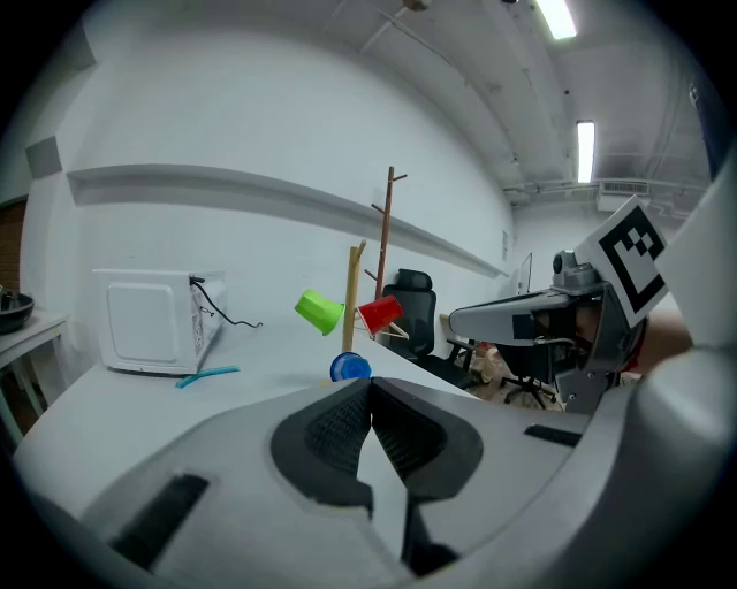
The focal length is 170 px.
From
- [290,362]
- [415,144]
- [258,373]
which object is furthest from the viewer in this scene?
[415,144]

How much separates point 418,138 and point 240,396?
2.00 m

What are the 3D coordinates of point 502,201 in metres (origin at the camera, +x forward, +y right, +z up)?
(2.594, 2.518, 1.703)

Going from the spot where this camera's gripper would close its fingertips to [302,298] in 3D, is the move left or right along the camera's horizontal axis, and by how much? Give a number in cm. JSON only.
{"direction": "left", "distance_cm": 12.4}

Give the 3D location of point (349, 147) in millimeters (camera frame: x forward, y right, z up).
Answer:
(905, -119, 904)

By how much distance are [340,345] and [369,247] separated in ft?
2.53

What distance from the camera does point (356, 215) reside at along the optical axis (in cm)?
114.0

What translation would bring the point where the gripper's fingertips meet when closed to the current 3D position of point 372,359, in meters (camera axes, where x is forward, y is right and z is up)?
(0.482, 0.006, -0.185)

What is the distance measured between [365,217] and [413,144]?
845 millimetres

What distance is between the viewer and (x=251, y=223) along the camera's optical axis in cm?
80.1

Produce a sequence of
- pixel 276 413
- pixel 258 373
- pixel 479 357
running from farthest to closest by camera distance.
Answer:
1. pixel 479 357
2. pixel 258 373
3. pixel 276 413

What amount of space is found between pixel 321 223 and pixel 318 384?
915 mm

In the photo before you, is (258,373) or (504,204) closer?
(258,373)

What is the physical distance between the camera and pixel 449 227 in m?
1.57

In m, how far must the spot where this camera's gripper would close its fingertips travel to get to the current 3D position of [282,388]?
0.38

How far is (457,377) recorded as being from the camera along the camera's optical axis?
1.07m

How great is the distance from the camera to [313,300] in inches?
11.81

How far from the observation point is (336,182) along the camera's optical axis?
899mm

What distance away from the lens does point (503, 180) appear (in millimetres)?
2375

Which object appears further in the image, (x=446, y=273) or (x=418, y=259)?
(x=446, y=273)

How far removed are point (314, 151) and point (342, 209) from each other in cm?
39.7

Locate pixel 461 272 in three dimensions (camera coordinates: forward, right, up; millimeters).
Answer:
(1993, 1136, 248)

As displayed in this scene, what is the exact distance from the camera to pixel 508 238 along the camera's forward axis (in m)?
2.83

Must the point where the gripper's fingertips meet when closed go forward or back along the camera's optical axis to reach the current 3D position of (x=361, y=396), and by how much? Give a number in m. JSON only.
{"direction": "back", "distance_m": 0.018}

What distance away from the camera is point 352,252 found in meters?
0.33

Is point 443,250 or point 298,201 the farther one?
point 443,250

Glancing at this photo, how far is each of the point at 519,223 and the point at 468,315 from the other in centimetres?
462.5
